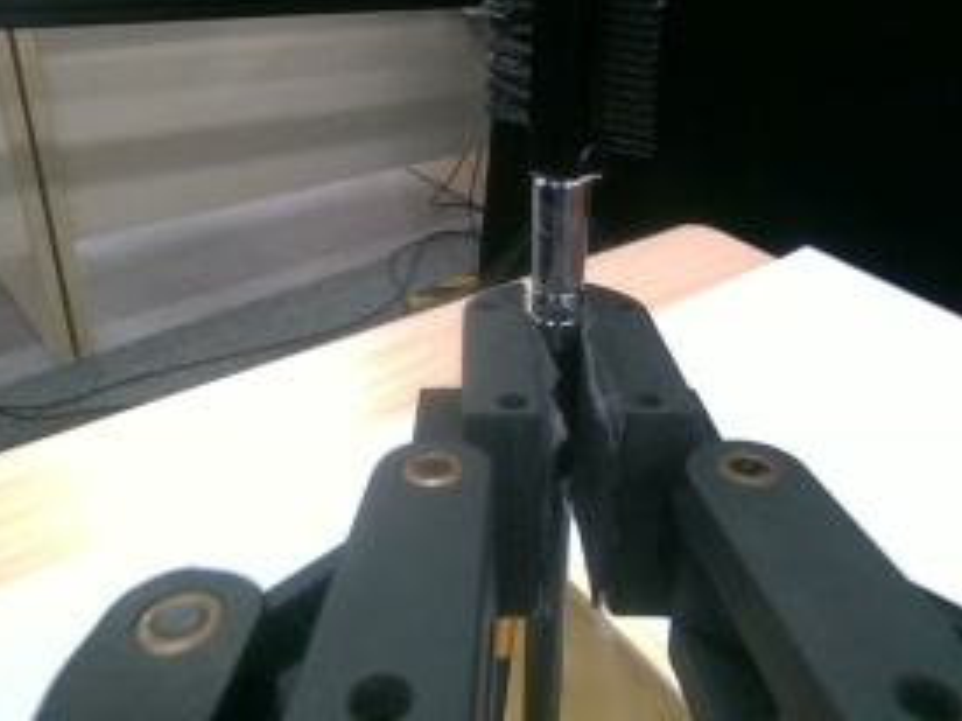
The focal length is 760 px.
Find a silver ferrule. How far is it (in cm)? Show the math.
Position in the image: (561, 194)
Edges: (563, 180), (563, 341)
Size in the image = 341 - 180 = 161 px
Actual size ~ 2.1 cm
Depth = focal length * actual size / size in the image = 760 * 2.1 / 161 = 9.9 cm
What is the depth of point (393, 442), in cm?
36.0
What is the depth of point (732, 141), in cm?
125.5
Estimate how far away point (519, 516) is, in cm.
7.9
